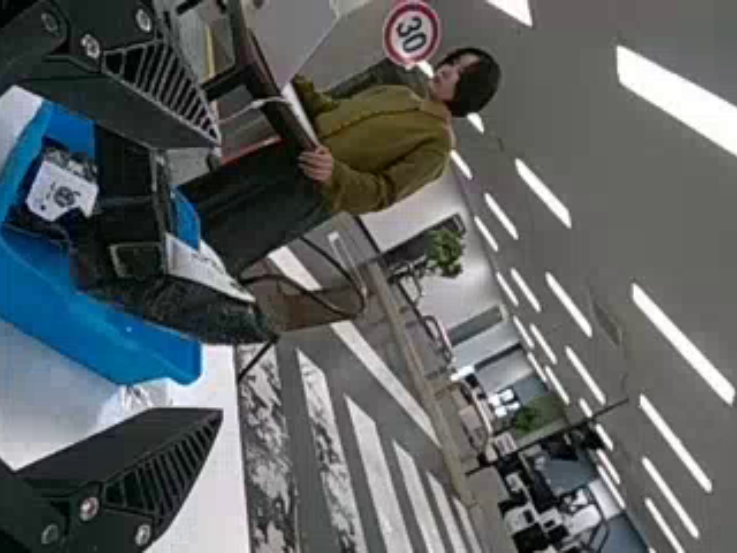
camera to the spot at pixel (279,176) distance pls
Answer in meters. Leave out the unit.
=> 1.63
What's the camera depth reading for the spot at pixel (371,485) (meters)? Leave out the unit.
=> 3.49
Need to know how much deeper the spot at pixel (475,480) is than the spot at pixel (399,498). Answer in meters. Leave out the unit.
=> 2.72
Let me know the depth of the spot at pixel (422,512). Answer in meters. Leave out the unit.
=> 4.31
